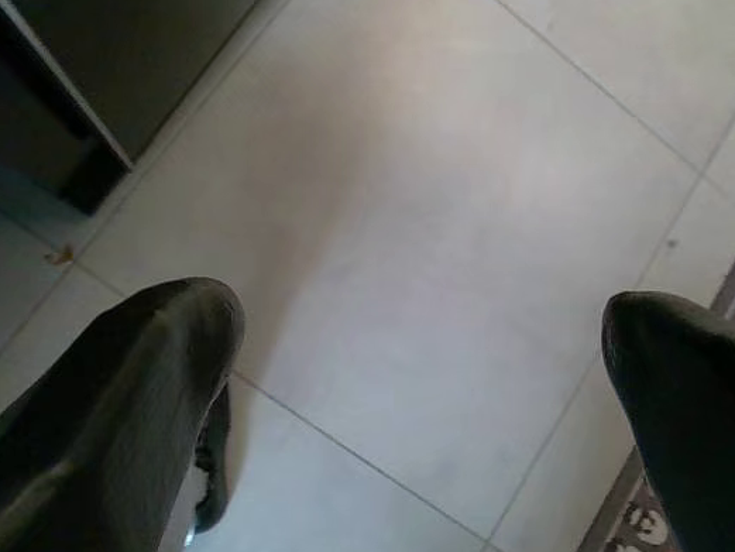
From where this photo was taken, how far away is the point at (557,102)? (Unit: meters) Roughly 0.743 meters from the viewpoint.
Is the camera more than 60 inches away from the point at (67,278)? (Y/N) N
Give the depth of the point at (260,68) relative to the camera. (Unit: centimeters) The point at (260,68) sits about 65.7 centimeters away.
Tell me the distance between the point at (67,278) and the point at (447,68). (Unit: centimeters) I'd say 50.7 centimeters.
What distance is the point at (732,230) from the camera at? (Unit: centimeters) That's 80.2 centimeters.
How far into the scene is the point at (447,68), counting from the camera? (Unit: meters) Roughly 0.708 meters.
